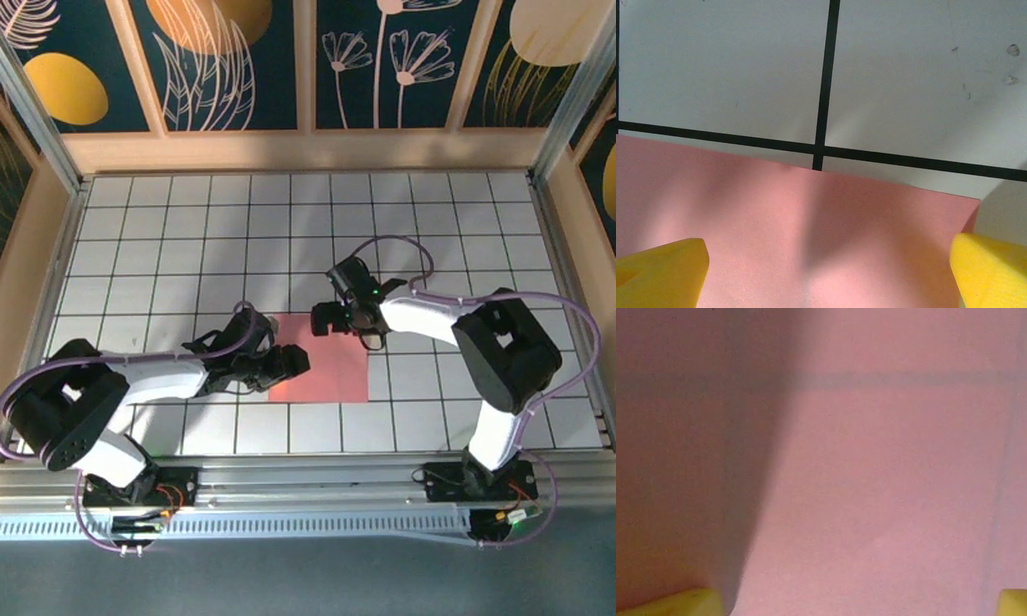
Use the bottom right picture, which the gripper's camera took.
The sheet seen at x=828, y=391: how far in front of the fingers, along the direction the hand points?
27 mm more.
